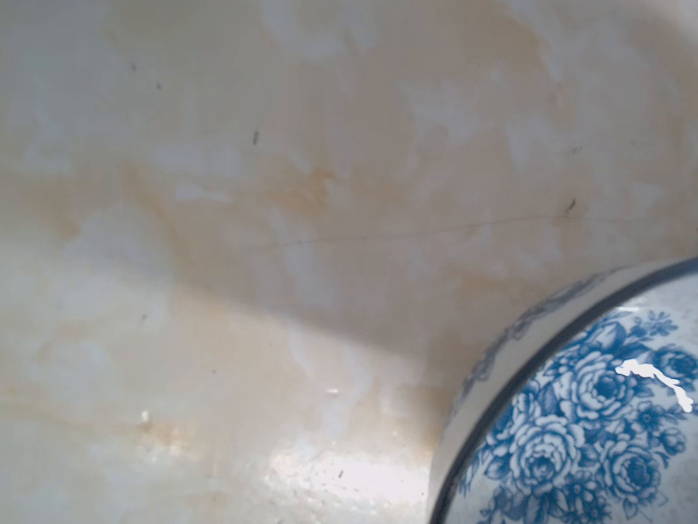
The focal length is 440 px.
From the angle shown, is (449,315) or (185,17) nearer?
(185,17)

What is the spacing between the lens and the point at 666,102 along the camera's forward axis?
0.380 feet

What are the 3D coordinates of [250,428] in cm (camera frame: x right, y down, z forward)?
(-2.7, 4.5, 12.7)

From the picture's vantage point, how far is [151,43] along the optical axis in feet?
0.343

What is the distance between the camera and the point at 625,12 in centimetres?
11.0

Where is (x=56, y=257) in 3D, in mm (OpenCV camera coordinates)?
(-66, 0, 112)

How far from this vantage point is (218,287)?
0.384 ft

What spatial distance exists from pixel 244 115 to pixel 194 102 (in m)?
0.011

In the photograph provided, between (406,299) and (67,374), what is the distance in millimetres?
87

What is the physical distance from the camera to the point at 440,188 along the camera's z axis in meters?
0.116

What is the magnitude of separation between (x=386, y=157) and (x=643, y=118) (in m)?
0.075

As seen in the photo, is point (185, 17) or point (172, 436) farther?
point (172, 436)

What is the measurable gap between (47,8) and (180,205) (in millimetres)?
41

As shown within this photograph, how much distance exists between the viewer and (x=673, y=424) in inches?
4.68

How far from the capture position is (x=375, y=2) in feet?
0.347

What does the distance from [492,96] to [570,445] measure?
104 millimetres

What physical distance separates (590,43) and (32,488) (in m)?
0.183

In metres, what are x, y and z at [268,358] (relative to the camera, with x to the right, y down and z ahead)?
(-0.021, 0.025, 0.122)

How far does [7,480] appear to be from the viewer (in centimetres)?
12.3

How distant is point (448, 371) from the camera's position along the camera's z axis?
0.128 m
